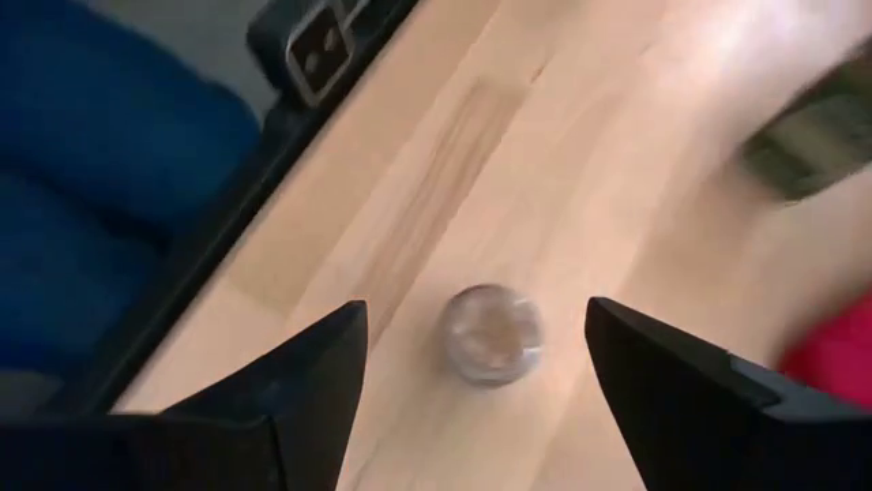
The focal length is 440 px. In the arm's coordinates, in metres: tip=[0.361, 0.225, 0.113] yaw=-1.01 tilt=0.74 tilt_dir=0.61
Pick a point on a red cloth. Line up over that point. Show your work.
Red cloth: at (827, 362)
Where the gripper would land: (469, 354)
Offset right in the image ≈ 0.157 m
Offset up in the image ≈ 0.000 m
Image right, in the arm's axes = (cos(yaw), sin(yaw)) = (cos(-1.01), sin(-1.01)) = (0.532, -0.847)
Image up, in the arm's axes = (-sin(yaw), cos(yaw)) = (0.847, 0.532)
Move = offset right × image right + offset up × image up = 0.157 × (0.532, -0.847) + 0.000 × (0.847, 0.532) = (0.084, -0.133) m
Target = tip + move = (0.361, 0.225) + (0.084, -0.133) = (0.445, 0.092) m
Length of the move = √(0.084² + (-0.133)²) = 0.157 m
Lined up already (within 0.02 m)? 0.157 ≥ 0.02, so no
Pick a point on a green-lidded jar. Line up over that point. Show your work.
Green-lidded jar: at (810, 149)
Where the gripper would land: (469, 354)
Offset right in the image ≈ 0.163 m
Offset up in the image ≈ 0.095 m
Image right, in the arm's axes = (cos(yaw), sin(yaw)) = (cos(-1.01), sin(-1.01)) = (0.532, -0.847)
Image up, in the arm's axes = (-sin(yaw), cos(yaw)) = (0.847, 0.532)
Move = offset right × image right + offset up × image up = 0.163 × (0.532, -0.847) + 0.095 × (0.847, 0.532) = (0.167, -0.088) m
Target = tip + move = (0.361, 0.225) + (0.167, -0.088) = (0.528, 0.137) m
Length of the move = √(0.167² + (-0.088)²) = 0.189 m
Lined up already (within 0.02 m)? 0.189 ≥ 0.02, so no
